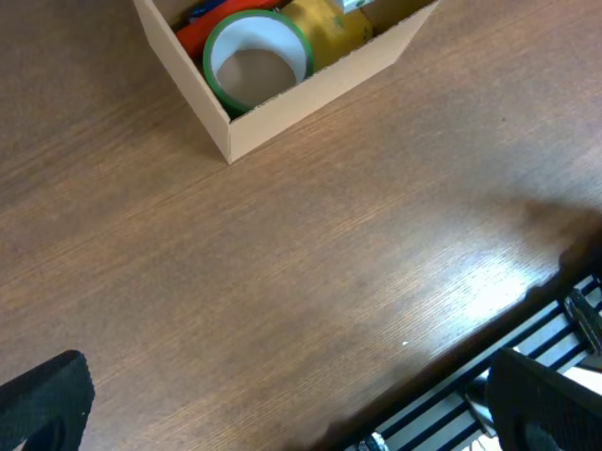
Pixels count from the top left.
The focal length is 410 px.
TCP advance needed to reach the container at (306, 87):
9.3 inches
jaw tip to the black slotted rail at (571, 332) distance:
15.5 inches
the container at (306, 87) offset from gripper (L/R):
0.3 inches to the right
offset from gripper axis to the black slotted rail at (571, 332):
10.3 inches to the right, 7.3 inches down
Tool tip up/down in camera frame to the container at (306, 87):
Up
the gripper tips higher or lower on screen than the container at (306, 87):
Lower
